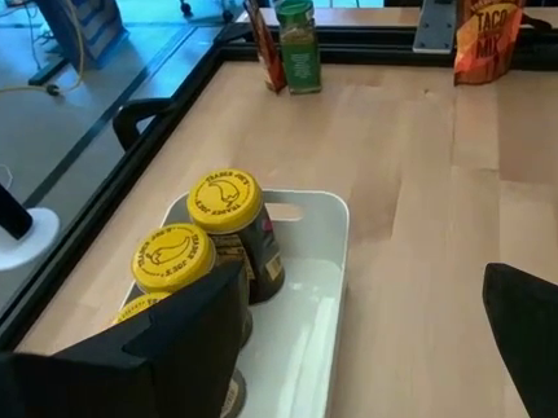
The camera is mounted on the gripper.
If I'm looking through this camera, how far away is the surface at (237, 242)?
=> About 0.9 ft.
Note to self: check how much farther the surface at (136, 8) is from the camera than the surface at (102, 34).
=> About 1.6 ft.
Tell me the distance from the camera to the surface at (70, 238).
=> About 1.4 ft.
